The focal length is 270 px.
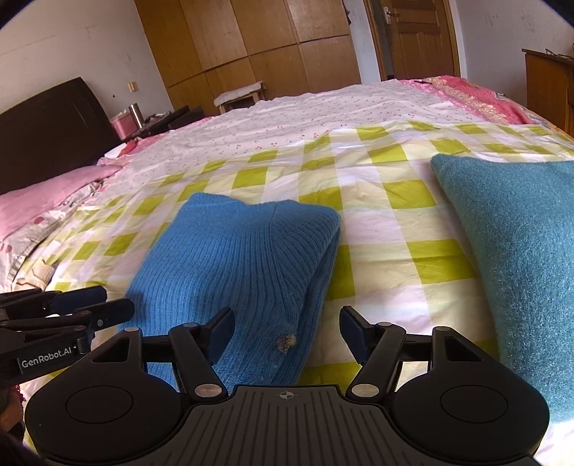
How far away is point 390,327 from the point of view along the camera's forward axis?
3.55 inches

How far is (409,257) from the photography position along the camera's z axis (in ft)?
0.74

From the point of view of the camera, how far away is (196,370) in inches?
2.52

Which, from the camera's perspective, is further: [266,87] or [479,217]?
[266,87]

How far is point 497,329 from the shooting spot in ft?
0.42

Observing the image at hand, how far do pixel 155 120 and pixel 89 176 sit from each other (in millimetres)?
803

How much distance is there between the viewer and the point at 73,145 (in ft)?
3.39

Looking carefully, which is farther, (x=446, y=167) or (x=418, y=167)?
(x=418, y=167)

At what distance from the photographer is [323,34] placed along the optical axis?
1614mm

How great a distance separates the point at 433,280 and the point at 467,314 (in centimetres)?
4.3

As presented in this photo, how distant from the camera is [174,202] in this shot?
445mm

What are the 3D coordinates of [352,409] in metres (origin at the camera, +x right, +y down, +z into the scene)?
(0.014, 0.036, 0.050)

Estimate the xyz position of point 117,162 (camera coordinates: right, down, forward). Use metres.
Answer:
(-0.825, -0.412, 1.059)

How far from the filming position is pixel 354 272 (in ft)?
0.74

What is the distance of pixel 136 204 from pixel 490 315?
1.995 feet

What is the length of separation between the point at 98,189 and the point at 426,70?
2875 millimetres

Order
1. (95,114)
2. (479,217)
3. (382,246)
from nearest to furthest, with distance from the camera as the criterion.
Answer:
(479,217) < (382,246) < (95,114)

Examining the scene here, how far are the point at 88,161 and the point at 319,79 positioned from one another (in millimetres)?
1810

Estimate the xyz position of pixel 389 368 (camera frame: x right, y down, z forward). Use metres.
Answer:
(0.028, 0.033, 0.065)

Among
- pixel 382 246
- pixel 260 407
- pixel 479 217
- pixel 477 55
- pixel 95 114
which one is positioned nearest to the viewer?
pixel 260 407

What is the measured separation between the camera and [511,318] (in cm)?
10.9

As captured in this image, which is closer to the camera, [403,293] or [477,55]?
[403,293]

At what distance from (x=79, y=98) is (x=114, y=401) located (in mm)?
1816
